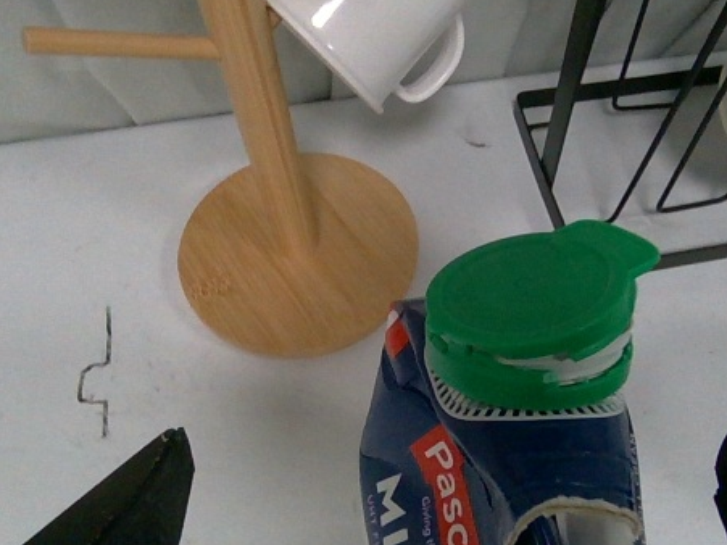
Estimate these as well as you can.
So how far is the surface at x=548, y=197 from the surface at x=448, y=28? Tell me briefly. approx 4.6 inches
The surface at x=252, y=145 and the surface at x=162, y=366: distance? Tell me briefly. Around 5.0 inches.
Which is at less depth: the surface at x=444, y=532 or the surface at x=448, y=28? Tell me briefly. It's the surface at x=444, y=532.
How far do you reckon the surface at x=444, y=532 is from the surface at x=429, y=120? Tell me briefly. Just about 11.7 inches.
